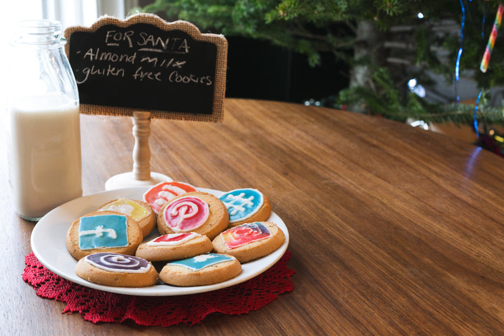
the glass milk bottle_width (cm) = 6
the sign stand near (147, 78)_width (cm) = 16
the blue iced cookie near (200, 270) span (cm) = 6
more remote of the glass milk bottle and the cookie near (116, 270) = glass milk bottle
